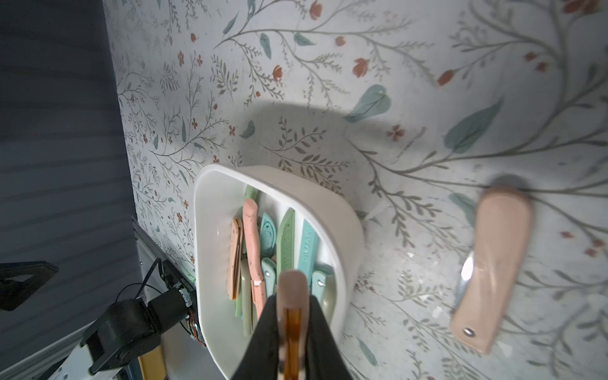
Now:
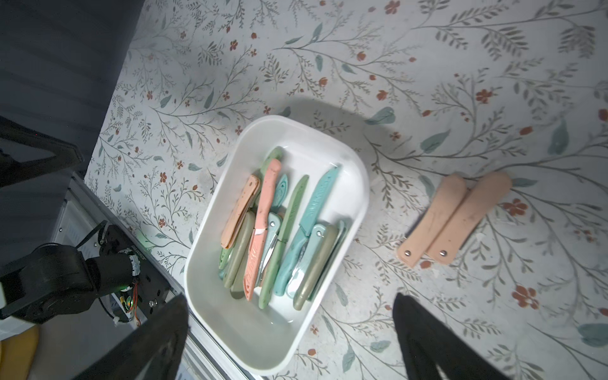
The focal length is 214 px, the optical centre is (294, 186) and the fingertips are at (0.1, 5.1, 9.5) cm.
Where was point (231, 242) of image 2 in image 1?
[235, 292]
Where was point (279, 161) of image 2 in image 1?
[253, 200]
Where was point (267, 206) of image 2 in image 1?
[255, 256]
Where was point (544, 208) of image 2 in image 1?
out of view
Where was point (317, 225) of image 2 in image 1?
[316, 272]
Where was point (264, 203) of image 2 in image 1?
[250, 253]
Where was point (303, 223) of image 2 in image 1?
[301, 268]
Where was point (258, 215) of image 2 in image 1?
[250, 266]
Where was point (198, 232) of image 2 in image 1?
[198, 289]
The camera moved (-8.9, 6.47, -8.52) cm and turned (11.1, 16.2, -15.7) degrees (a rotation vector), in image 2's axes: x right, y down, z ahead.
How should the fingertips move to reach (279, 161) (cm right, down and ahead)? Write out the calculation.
Same point in image 1: (253, 200)
Lens distortion: small
Without the rotation = (253, 200) rotated by (-11.1, -16.2, 15.7) degrees = (174, 224)
Disparity in x = 174 - 279 = -105 px
Pixels from centre = 174 - 294 = -120 px
Depth = (focal length * move right - pixels from centre * move ahead) / disparity = (214 * (-8.9) - (-120) * (-8.52)) / (-105) = (-1904.6 - 1022.4) / (-105) = -2927 / (-105) = 27.9 cm
Right of the camera: about -2.0 cm
Down from the camera: about -3.1 cm
Offset = (right, down, depth) - fingertips = (-2.0, -3.1, 27.9) - (0.1, 5.1, 9.5) = (-2.1, -8.2, 18.4) cm
Between the fingers? no
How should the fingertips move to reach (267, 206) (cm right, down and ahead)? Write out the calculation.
Same point in image 1: (255, 256)
Lens distortion: small
Without the rotation = (255, 256) rotated by (-11.1, -16.2, 15.7) degrees = (152, 291)
Disparity in x = 152 - 267 = -115 px
Pixels from centre = 152 - 294 = -142 px
Depth = (focal length * move right - pixels from centre * move ahead) / disparity = (214 * (-8.9) - (-142) * (-8.52)) / (-115) = (-1904.6 - 1209.84) / (-115) = -3114.44 / (-115) = 27.1 cm
Right of the camera: about -3.5 cm
Down from the camera: about 2.4 cm
Offset = (right, down, depth) - fingertips = (-3.5, 2.4, 27.1) - (0.1, 5.1, 9.5) = (-3.6, -2.7, 17.6) cm
Between the fingers? no
